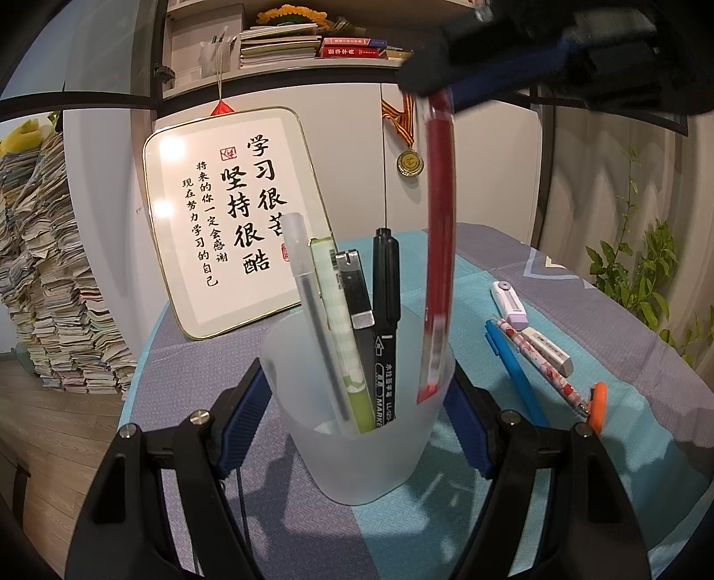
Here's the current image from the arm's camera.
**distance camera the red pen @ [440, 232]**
approx. 3.1 in

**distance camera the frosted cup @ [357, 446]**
approx. 3.1 in

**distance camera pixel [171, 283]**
approx. 8.9 in

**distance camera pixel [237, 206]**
approx. 10.1 in

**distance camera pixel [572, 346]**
approx. 8.1 in

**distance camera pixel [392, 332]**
approx. 4.3 in

